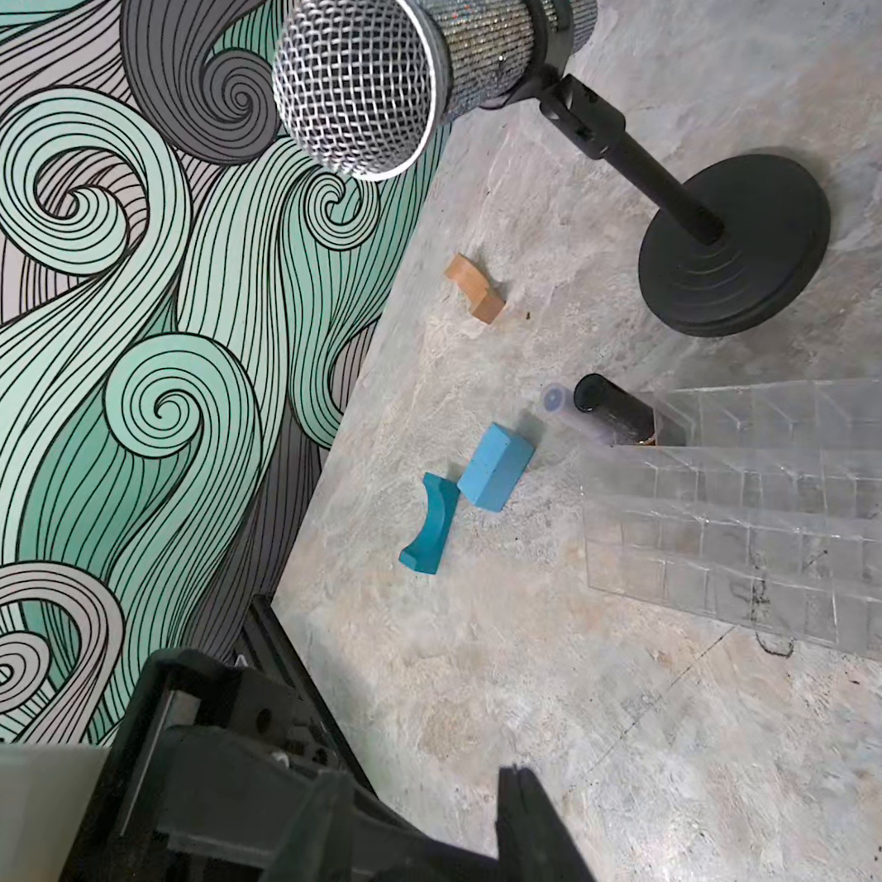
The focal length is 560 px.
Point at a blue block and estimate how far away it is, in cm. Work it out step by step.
Location: (504, 453)
Edges: (475, 504), (514, 434)
Apparent size = sqrt((514 - 475)^2 + (504 - 434)^2) = 80 px
Actual size: about 5.8 cm
Distance from the camera = focal length * actual size / apparent size = 560 * 5.8 / 80 = 40.6 cm
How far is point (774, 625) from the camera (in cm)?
27.3
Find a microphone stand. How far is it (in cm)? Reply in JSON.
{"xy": [741, 226], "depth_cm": 32.0}
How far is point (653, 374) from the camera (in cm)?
35.0
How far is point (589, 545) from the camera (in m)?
0.359
